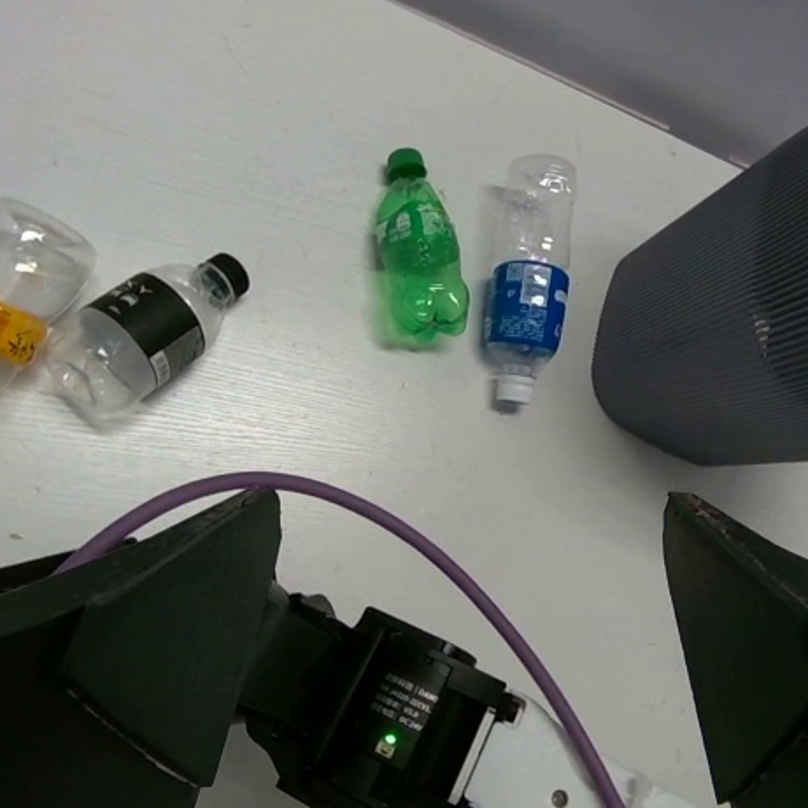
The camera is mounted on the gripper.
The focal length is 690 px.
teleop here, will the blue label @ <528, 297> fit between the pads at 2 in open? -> no
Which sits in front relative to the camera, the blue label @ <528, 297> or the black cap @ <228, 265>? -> the black cap
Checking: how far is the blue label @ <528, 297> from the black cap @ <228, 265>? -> 9 in
